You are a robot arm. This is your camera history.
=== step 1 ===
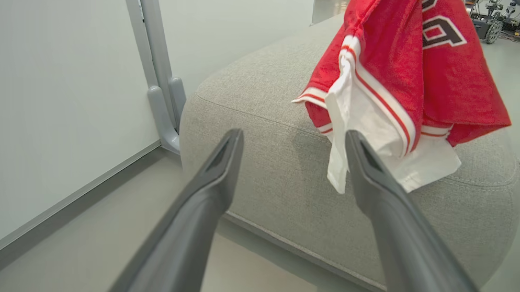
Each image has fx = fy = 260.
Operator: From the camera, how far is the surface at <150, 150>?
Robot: Approx. 788 millimetres
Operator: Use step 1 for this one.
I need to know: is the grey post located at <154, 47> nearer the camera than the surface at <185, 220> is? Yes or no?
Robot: No
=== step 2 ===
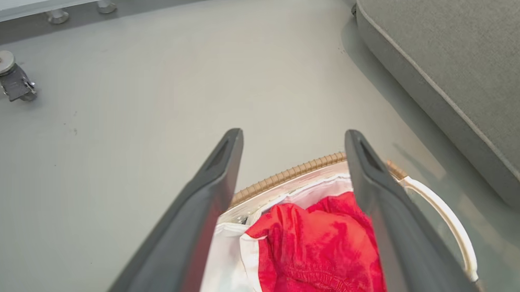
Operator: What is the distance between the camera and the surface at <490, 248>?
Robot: Approx. 397 millimetres
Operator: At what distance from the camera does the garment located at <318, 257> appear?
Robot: Approx. 283 millimetres
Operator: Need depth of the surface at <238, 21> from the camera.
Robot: Approx. 630 millimetres
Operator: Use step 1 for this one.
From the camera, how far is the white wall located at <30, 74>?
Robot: Approx. 499 millimetres
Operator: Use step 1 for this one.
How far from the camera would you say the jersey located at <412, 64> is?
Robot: Approx. 214 millimetres
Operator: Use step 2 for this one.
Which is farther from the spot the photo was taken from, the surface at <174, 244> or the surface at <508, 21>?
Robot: The surface at <508, 21>
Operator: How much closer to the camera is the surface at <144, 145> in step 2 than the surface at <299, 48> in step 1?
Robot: 125 millimetres
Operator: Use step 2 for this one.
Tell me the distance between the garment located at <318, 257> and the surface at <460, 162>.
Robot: Approx. 400 millimetres
